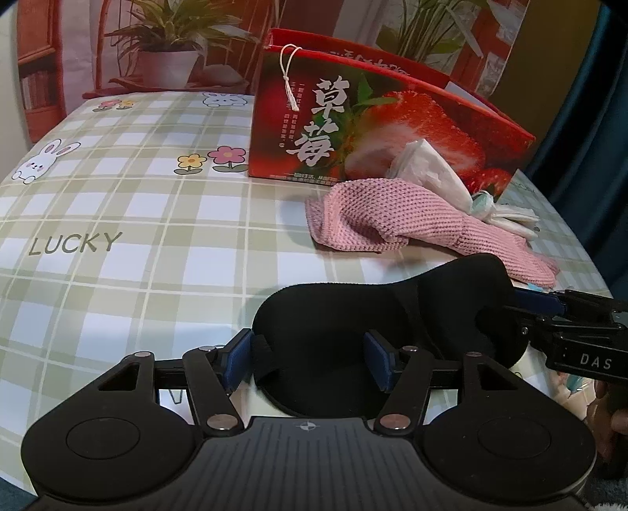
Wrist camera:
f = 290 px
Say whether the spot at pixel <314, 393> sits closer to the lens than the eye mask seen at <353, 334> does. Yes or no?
Yes
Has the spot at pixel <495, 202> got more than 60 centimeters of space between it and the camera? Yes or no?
No
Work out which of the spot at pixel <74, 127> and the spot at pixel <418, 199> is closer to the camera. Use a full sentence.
Weighing the spot at pixel <74, 127> against the spot at pixel <418, 199> for camera distance, the nearer is the spot at pixel <418, 199>.
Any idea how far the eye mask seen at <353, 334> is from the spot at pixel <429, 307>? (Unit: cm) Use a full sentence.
The actual distance between the eye mask seen at <353, 334> and the spot at pixel <429, 307> is close to 6.5 centimeters.
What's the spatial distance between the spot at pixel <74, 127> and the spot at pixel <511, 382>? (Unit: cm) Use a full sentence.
A straight line from the spot at pixel <74, 127> to the spot at pixel <511, 382> would be 51.6 centimeters long.
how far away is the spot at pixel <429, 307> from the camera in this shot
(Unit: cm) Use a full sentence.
The spot at pixel <429, 307> appears at a camera distance of 19.3 centimeters.
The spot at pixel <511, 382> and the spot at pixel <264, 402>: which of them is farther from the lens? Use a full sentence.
When the spot at pixel <511, 382> and the spot at pixel <264, 402> are compared by camera distance, the farther is the spot at pixel <264, 402>.
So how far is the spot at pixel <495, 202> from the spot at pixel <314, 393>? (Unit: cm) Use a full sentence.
A string stretched from the spot at pixel <495, 202> to the spot at pixel <314, 393> would measure 32.2 centimeters.
